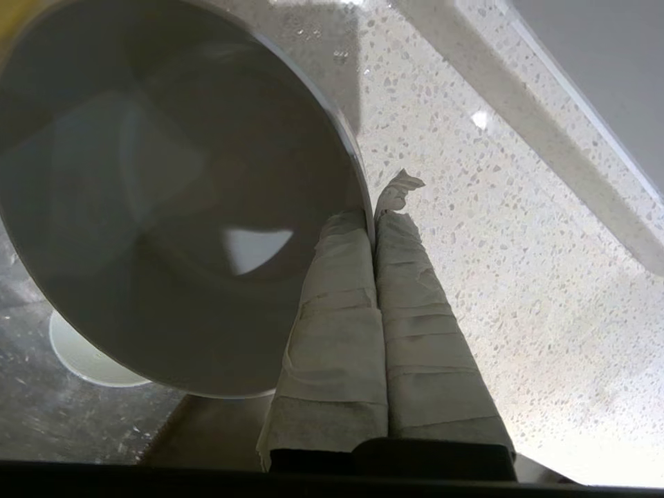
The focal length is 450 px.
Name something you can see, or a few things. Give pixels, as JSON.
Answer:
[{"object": "pale bowl", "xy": [155, 193]}]

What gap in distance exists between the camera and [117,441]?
1.580 ft

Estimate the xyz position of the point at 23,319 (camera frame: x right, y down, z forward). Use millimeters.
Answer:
(-295, 68, 418)

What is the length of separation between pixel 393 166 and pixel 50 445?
1.558ft

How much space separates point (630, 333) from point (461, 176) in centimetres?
19.7

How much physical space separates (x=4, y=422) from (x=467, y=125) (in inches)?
20.43

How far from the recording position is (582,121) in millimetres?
216

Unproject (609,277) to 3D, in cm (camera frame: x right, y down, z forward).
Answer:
(19.1, 1.9, 30.9)

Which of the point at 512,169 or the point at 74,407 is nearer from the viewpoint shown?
the point at 512,169

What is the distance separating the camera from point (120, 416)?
0.473 meters

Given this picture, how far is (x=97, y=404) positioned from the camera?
46.3 cm

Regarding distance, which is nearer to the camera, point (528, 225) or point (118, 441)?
point (528, 225)

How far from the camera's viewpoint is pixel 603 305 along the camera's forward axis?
0.318m

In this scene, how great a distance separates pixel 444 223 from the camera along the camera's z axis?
0.269m

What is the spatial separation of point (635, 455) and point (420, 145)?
0.348 metres

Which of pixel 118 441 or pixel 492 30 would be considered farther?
pixel 118 441

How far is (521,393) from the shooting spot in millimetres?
330

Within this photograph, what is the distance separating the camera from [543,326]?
0.313 m
